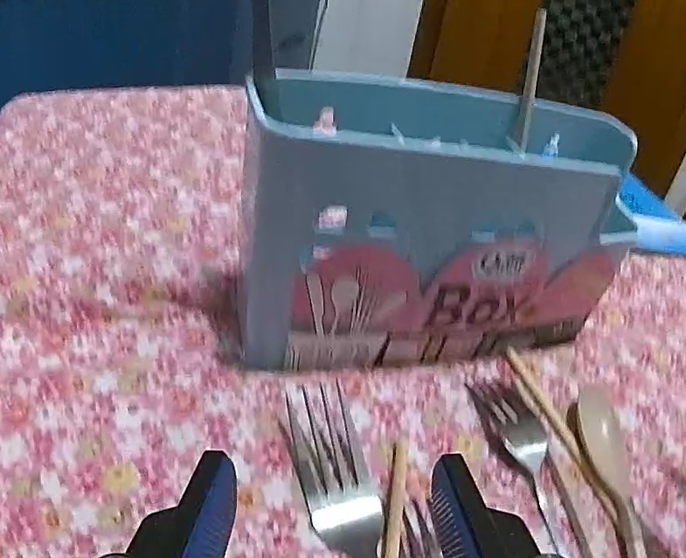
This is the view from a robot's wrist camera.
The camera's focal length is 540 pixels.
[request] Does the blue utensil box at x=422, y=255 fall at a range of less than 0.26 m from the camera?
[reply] yes
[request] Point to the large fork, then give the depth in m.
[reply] x=335, y=483, 0.186 m
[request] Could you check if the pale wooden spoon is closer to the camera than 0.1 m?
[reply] no
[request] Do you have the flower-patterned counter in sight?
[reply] yes
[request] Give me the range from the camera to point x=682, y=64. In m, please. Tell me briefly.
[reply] Estimated at 1.210 m.
